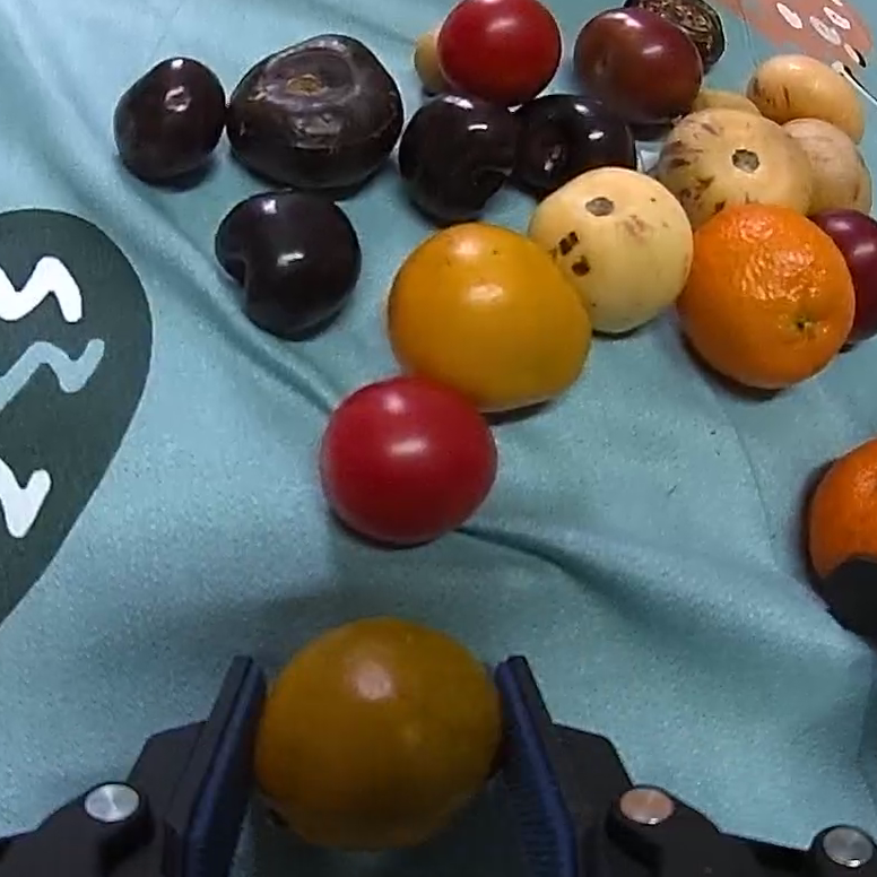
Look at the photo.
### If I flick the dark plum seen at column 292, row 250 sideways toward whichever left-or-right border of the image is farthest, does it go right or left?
Right

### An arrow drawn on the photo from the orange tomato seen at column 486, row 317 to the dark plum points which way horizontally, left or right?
Left

